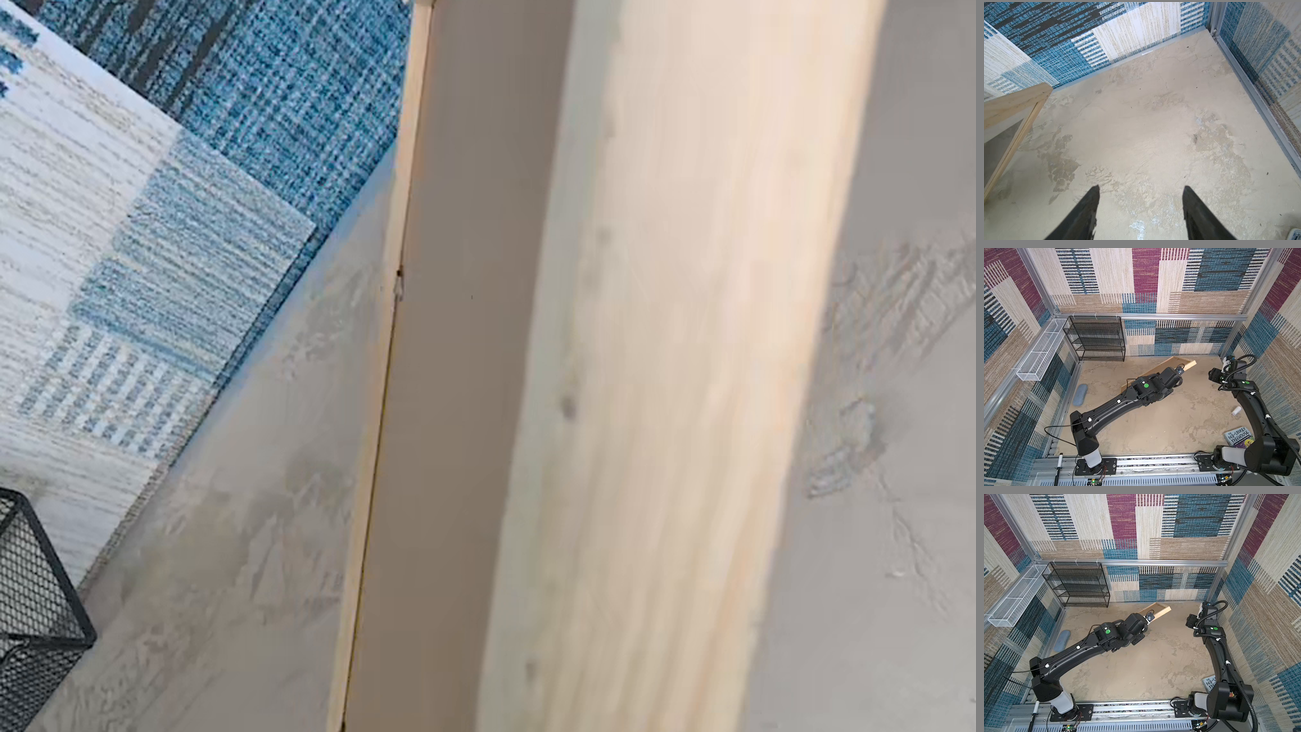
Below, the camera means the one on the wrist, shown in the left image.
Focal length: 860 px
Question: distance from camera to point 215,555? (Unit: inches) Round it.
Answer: 22

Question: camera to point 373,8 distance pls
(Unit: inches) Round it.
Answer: 23

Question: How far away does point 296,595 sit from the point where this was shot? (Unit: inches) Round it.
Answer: 20

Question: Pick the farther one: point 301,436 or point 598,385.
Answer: point 301,436

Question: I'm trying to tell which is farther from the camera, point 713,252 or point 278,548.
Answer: point 278,548

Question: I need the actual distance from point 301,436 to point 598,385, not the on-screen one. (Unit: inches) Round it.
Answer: 20

